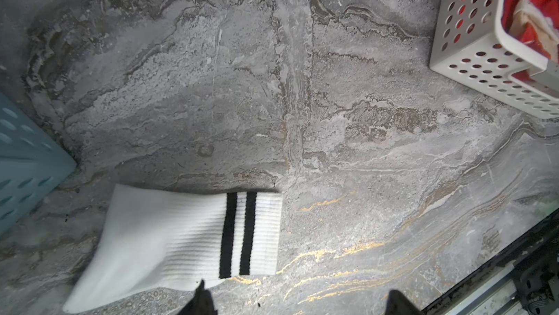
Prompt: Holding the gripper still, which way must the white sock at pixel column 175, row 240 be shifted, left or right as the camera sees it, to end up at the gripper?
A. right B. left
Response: A

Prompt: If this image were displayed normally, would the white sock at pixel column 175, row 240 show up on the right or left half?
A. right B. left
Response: B

